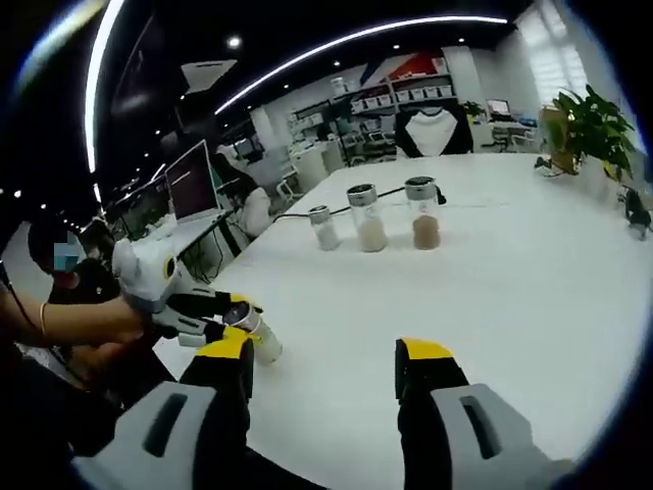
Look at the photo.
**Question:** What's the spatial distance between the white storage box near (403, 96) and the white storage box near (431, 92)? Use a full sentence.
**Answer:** Between the white storage box near (403, 96) and the white storage box near (431, 92), the distance is 63.3 cm.

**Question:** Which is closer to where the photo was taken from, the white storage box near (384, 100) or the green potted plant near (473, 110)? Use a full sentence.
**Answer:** Of the white storage box near (384, 100) and the green potted plant near (473, 110), the camera is closer to the green potted plant.

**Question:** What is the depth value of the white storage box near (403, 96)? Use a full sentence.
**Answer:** The z-distance from the camera to the white storage box near (403, 96) is 358.8 cm.

